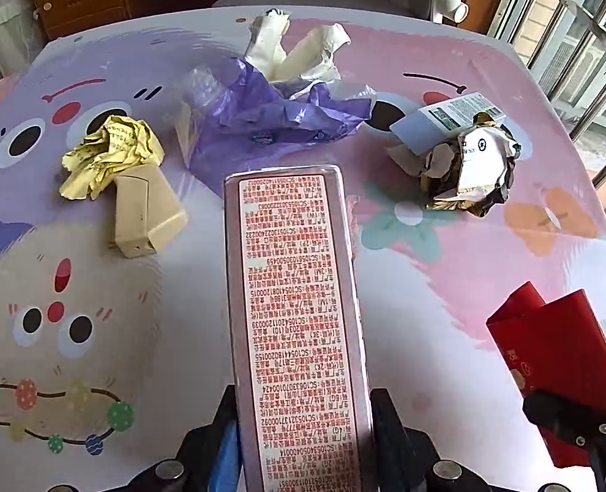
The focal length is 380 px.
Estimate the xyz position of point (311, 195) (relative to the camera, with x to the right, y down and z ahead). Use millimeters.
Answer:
(3, -17, 125)

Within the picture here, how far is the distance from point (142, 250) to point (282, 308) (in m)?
0.152

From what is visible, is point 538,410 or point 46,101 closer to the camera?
point 538,410

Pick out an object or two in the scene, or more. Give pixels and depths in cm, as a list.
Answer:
- beige box (143, 212): 22.2 cm
- crumpled yellow paper (112, 153): 22.7 cm
- crumpled black-gold-white wrapper (470, 170): 21.1 cm
- pink strawberry milk carton (295, 341): 10.8 cm
- purple plastic bag (271, 117): 22.5 cm

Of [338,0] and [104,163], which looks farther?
[338,0]

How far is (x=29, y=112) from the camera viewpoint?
0.319m

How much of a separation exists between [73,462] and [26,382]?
0.064 m

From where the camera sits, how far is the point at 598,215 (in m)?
0.280

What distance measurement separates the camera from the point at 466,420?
0.621 feet

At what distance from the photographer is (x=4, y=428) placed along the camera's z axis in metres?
0.168

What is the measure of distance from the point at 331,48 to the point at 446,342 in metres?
0.223

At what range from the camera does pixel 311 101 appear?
24.7 centimetres

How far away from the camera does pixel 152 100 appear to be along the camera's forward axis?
314mm

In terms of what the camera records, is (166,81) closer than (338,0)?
Yes

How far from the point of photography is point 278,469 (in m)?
0.094

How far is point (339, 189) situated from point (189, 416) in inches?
5.81

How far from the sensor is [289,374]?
0.105 metres

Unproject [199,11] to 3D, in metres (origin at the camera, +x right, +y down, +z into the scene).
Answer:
(-0.134, -0.318, 0.413)
